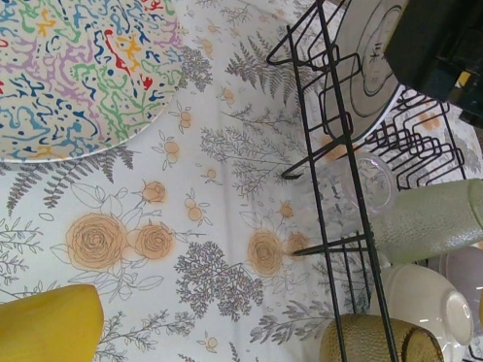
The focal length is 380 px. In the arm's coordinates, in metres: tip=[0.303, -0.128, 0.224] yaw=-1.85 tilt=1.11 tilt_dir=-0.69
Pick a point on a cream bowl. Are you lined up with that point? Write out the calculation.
Cream bowl: at (428, 301)
Where the gripper would land, going straight down: (78, 343)
Offset right in the image ≈ 0.277 m
Offset up in the image ≈ 0.041 m
Image right, in the arm's axes = (cos(yaw), sin(yaw)) = (cos(-1.85), sin(-1.85)) = (-0.276, -0.961)
Image up, in the arm's axes = (-sin(yaw), cos(yaw)) = (0.961, -0.276)
Move = offset right × image right + offset up × image up = 0.277 × (-0.276, -0.961) + 0.041 × (0.961, -0.276) = (-0.037, -0.278) m
New position = tip + move = (0.303, -0.128) + (-0.037, -0.278) = (0.266, -0.406) m
Length of the move = √((-0.037)² + (-0.278)²) = 0.280 m
Lined up (within 0.02 m)? 0.280 ≥ 0.02, so no
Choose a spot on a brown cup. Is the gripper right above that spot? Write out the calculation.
Brown cup: at (381, 354)
Where the gripper would land, going straight down: (78, 343)
Offset right in the image ≈ 0.193 m
Offset up in the image ≈ -0.005 m
Image right, in the arm's axes = (cos(yaw), sin(yaw)) = (cos(-1.85), sin(-1.85)) = (-0.276, -0.961)
Image up, in the arm's axes = (-sin(yaw), cos(yaw)) = (0.961, -0.276)
Move = offset right × image right + offset up × image up = 0.193 × (-0.276, -0.961) + (-0.005) × (0.961, -0.276) = (-0.058, -0.184) m
New position = tip + move = (0.303, -0.128) + (-0.058, -0.184) = (0.245, -0.312) m
Length of the move = √((-0.058)² + (-0.184)²) = 0.193 m
Lined up (within 0.02 m)? 0.193 ≥ 0.02, so no
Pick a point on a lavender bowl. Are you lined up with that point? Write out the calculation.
Lavender bowl: at (472, 272)
Where the gripper would land, going straight down: (78, 343)
Offset right in the image ≈ 0.368 m
Offset up in the image ≈ 0.080 m
Image right, in the arm's axes = (cos(yaw), sin(yaw)) = (cos(-1.85), sin(-1.85)) = (-0.276, -0.961)
Image up, in the arm's axes = (-sin(yaw), cos(yaw)) = (0.961, -0.276)
Move = offset right × image right + offset up × image up = 0.368 × (-0.276, -0.961) + 0.080 × (0.961, -0.276) = (-0.025, -0.376) m
New position = tip + move = (0.303, -0.128) + (-0.025, -0.376) = (0.278, -0.504) m
Length of the move = √((-0.025)² + (-0.376)²) = 0.377 m
Lined up (within 0.02 m)? 0.377 ≥ 0.02, so no
